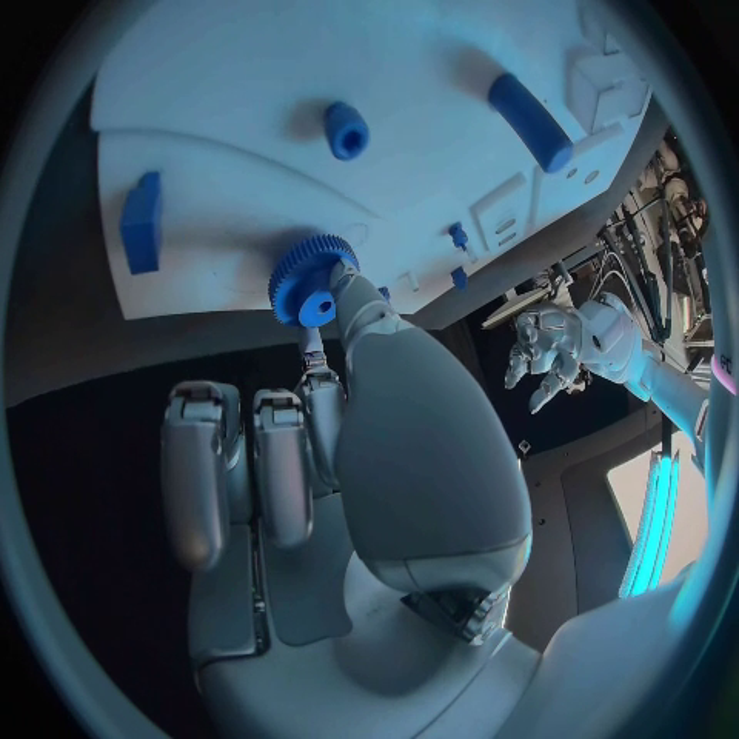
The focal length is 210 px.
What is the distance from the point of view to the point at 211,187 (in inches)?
2.39

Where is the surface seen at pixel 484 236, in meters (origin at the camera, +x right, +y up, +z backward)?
(0.127, 0.113, -0.180)

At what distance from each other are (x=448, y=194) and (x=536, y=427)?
3157 mm

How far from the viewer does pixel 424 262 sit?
0.211 meters

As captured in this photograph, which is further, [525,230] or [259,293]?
[525,230]

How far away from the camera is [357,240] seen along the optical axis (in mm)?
141

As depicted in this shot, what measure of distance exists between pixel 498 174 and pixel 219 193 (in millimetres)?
178

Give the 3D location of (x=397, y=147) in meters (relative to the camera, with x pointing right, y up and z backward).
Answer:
(0.017, 0.088, -0.079)

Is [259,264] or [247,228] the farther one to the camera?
[259,264]

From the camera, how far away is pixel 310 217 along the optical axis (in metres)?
0.105

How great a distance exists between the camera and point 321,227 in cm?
11.5

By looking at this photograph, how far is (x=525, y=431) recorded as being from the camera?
7.320 ft

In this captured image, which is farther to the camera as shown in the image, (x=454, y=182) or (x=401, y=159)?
(x=454, y=182)

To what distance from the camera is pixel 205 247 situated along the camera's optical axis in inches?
3.36

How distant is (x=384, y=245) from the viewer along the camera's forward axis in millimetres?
159

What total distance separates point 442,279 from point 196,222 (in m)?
0.287

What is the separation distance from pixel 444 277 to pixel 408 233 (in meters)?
0.143
